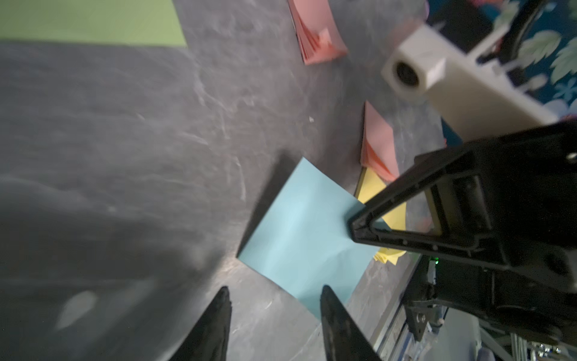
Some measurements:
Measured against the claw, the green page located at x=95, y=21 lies left.
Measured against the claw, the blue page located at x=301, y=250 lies right.
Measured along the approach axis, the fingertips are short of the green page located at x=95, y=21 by 0.045 m.
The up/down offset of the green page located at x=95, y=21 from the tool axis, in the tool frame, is 0.107 m up.
